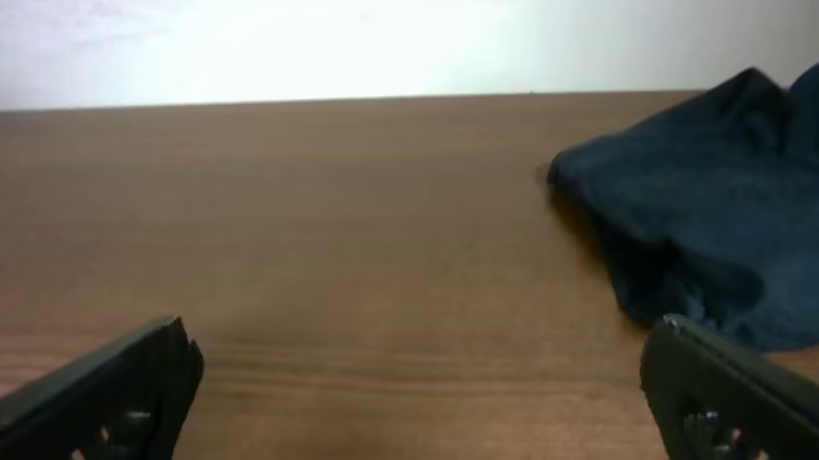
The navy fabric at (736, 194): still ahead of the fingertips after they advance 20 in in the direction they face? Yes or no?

No

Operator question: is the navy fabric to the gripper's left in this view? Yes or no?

No

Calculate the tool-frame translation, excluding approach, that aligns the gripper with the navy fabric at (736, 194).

Right by 7.9 in; down by 1.6 in

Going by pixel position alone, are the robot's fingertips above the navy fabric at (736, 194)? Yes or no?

No

